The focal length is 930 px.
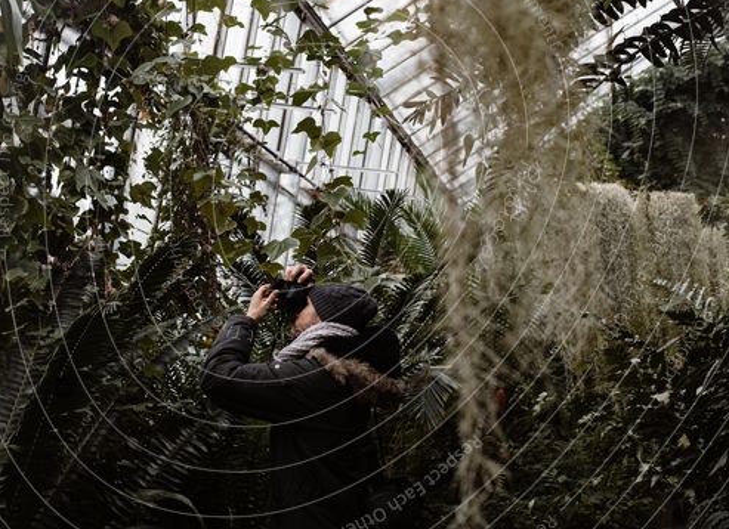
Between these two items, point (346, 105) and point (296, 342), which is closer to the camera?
point (296, 342)

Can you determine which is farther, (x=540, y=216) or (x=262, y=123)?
(x=262, y=123)

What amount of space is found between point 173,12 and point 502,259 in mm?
1265

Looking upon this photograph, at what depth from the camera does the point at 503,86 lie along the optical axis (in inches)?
79.5

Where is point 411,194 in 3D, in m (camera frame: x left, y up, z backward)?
(-0.12, 0.19, -2.49)

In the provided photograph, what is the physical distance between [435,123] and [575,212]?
372mm

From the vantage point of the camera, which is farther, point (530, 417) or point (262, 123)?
point (262, 123)

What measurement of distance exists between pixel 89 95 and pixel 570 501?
1.60 m

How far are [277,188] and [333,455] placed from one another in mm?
971

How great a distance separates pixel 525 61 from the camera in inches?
79.0

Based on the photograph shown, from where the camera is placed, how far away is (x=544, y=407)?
2242 millimetres

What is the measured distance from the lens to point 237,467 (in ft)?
7.86

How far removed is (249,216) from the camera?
2699 millimetres

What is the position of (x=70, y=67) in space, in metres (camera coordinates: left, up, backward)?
(0.78, 0.52, -2.40)

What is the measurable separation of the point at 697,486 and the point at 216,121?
157 centimetres

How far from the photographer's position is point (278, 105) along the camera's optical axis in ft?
8.96

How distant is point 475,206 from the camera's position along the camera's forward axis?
212 cm

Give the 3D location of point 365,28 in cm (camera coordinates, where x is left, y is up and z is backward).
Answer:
(0, 58, -228)

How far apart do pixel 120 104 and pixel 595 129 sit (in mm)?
1308

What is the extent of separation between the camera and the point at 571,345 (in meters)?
2.20

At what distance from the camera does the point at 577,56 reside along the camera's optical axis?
6.60 feet
